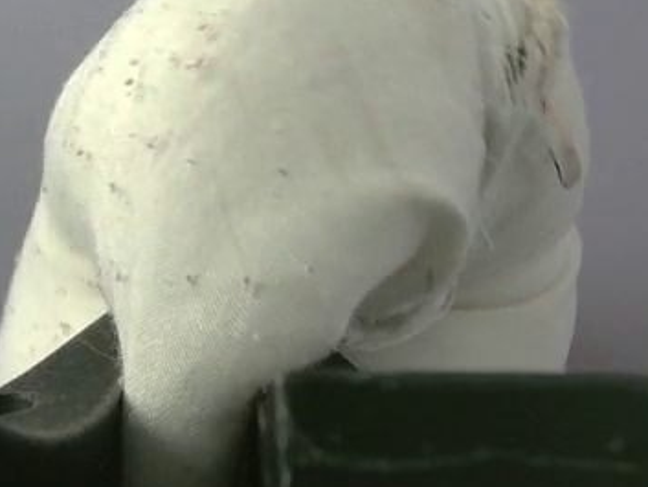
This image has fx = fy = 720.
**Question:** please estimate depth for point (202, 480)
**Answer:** about 7.2 centimeters

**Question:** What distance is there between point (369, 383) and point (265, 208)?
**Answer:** about 3.9 centimeters

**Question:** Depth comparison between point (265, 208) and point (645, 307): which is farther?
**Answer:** point (645, 307)

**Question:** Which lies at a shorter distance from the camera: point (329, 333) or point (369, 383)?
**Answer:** point (369, 383)

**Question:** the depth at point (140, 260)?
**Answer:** about 7.6 centimeters

